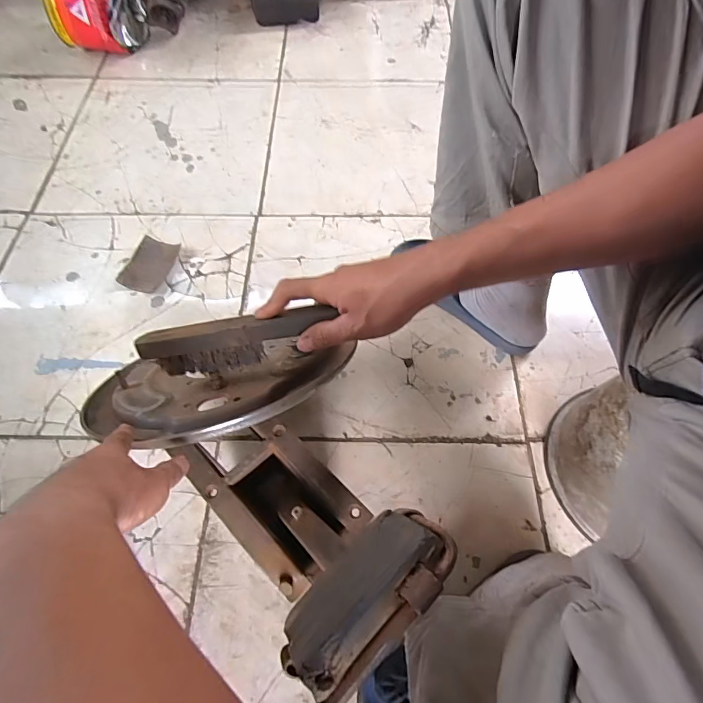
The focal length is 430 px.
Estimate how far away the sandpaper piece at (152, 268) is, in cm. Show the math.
Edges: (162, 241), (134, 291)
Physical span across the line of sight ≈ 9.3 cm
Span in the image = sqrt((162 - 134)^2 + (291 - 241)^2) = 57 px
Distance from the camera = focal length * physical span / span in the image = 430 * 9.3 / 57 = 70.2 cm
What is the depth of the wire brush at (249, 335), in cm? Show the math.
Edges: (135, 348), (339, 314)
Physical span across the line of sight ≈ 19.0 cm
Span in the image = sqrt((339 - 135)^2 + (348 - 314)^2) = 207 px
Distance from the camera = focal length * physical span / span in the image = 430 * 19.0 / 207 = 39.5 cm
